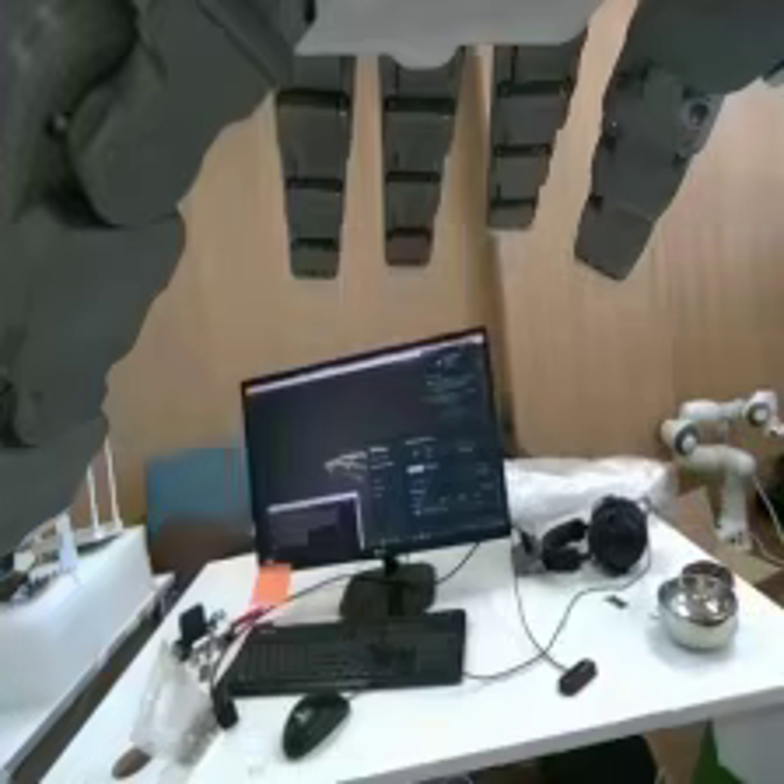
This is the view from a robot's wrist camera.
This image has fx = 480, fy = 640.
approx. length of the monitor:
52.9 cm.
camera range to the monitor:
100.3 cm.
